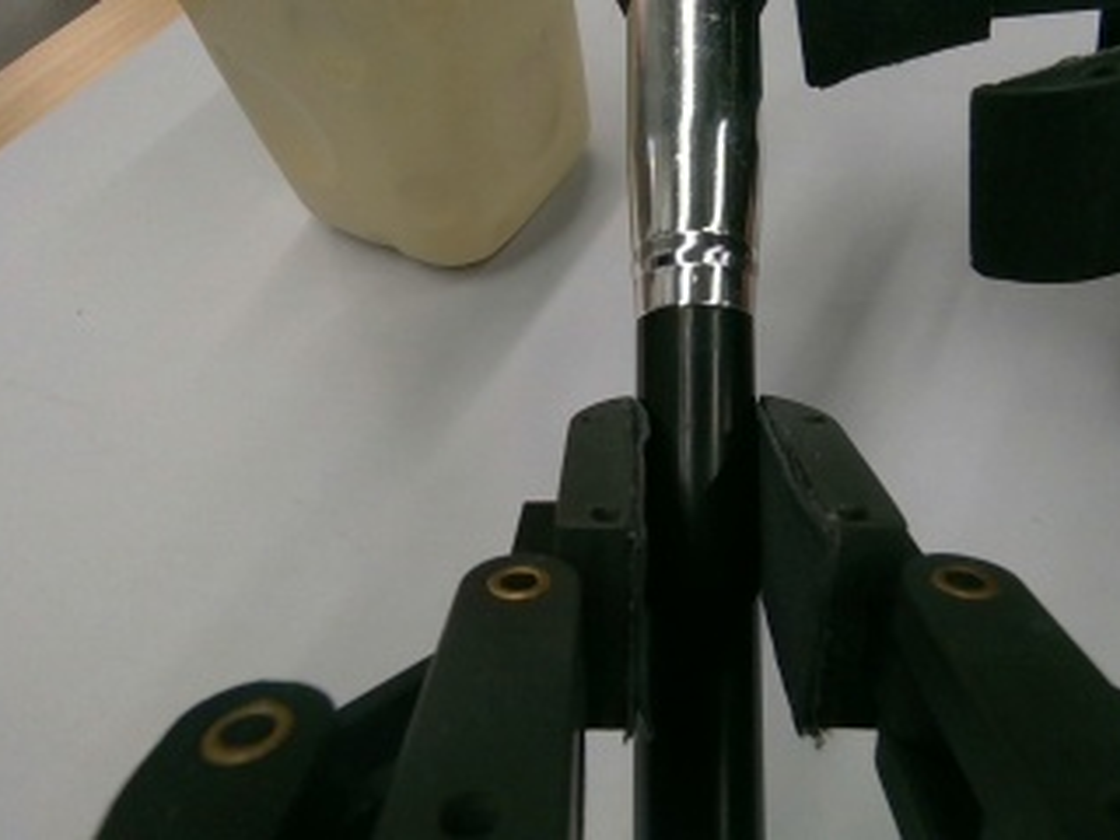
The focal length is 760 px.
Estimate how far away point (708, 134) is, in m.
0.088
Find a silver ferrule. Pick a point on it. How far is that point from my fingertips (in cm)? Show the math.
Where the fingertips would meet: pixel (689, 464), depth ≈ 11.2 cm
Silver ferrule: pixel (694, 36), depth ≈ 8.9 cm
Forward = object depth - fingertip depth = 8.9 - 11.2 = -2.3 cm
Right of the fingertips ≈ -0.2 cm
Down from the fingertips ≈ -5.2 cm
Total distance = √(forward² + right² + down²) = √((-2.3)² + (-0.2)² + (-5.2)²) = 5.7 cm
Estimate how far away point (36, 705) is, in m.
0.179
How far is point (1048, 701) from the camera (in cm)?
5.4
